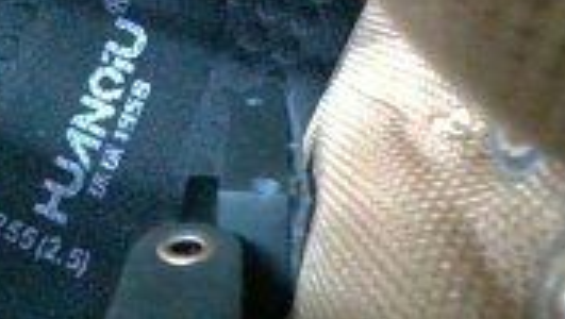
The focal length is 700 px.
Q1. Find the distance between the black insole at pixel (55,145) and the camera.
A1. roughly 13.2 centimetres

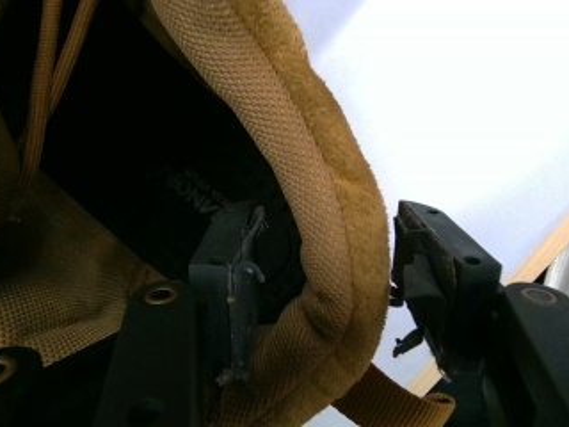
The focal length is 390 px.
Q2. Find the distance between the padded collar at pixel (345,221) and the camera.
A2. roughly 7.3 centimetres

